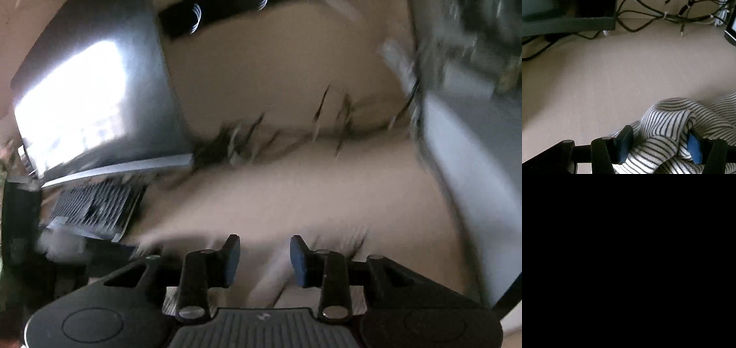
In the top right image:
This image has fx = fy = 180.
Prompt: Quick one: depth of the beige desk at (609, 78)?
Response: 11.5 inches

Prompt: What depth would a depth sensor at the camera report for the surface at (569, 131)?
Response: 8.5 inches

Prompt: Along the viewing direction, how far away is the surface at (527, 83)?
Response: 10.4 inches

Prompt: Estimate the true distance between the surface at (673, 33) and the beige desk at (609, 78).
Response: 9.0 inches

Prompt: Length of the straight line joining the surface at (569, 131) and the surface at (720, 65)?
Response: 13.1 inches

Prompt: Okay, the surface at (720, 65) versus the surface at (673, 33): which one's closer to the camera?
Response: The surface at (720, 65)

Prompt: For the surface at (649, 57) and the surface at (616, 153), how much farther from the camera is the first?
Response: 9.4 inches

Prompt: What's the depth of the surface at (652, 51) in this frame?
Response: 14.1 inches

